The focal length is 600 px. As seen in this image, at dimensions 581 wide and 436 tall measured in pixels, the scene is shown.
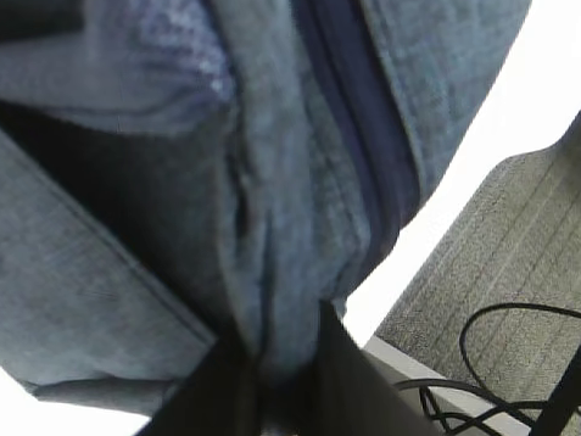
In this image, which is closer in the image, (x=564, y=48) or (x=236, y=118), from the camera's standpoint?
(x=236, y=118)

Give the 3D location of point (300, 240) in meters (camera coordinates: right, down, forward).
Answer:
(0.002, 0.004, 0.097)

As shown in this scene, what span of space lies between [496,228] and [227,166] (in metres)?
1.243

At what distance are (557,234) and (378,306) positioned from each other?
3.820 feet

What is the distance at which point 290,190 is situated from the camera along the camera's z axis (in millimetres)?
95

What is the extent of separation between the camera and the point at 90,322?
12.3 centimetres

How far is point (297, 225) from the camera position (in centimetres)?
9.6

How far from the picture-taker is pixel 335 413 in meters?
0.081

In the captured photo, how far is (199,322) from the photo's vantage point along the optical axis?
0.365ft

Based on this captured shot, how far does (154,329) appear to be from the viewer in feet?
0.379

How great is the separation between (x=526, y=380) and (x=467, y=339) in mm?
168

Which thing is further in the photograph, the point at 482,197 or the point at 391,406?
the point at 482,197

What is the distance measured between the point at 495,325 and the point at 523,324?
2.88 inches

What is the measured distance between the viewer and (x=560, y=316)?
1.310 m

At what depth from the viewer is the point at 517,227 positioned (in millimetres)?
1283

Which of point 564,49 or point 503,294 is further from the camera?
point 503,294

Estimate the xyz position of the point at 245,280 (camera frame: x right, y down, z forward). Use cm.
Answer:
(-0.7, 1.0, 9.6)
